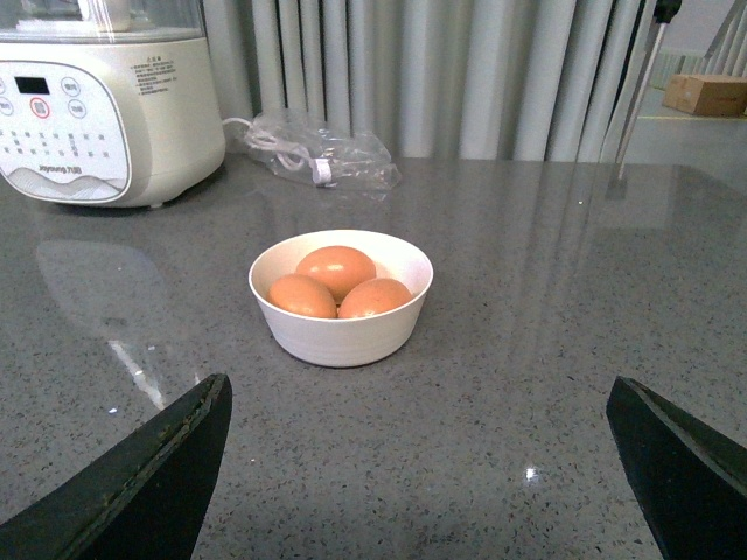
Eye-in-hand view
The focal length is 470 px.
### The white bowl at pixel <340, 342> right of the gripper?
Options: Yes | No
No

### The white bowl at pixel <340, 342>: still ahead of the fingertips after they advance 8 cm in the direction they face?
Options: No | Yes
Yes

